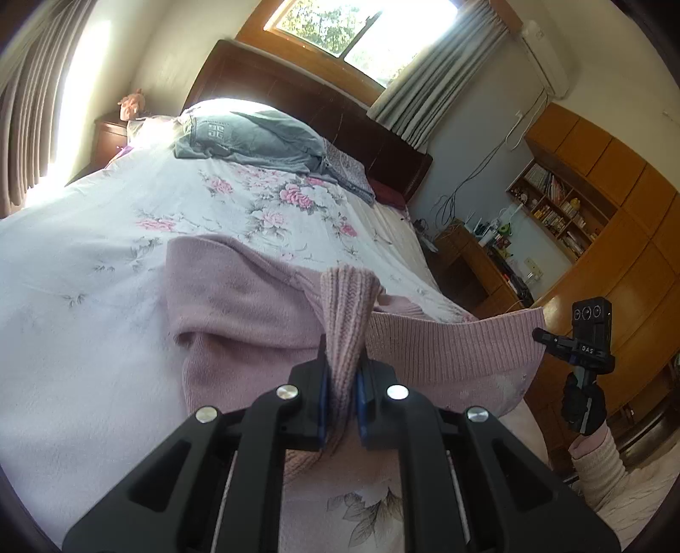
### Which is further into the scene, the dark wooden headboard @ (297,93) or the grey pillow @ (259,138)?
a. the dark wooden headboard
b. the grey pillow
a

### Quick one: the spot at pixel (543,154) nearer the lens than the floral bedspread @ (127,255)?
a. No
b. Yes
a

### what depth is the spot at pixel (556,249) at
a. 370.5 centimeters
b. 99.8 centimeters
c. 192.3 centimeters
c

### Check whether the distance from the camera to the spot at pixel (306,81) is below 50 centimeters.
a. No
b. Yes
a

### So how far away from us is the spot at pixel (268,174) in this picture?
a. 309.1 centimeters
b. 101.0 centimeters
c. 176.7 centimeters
b

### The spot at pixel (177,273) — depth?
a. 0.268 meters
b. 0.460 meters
a

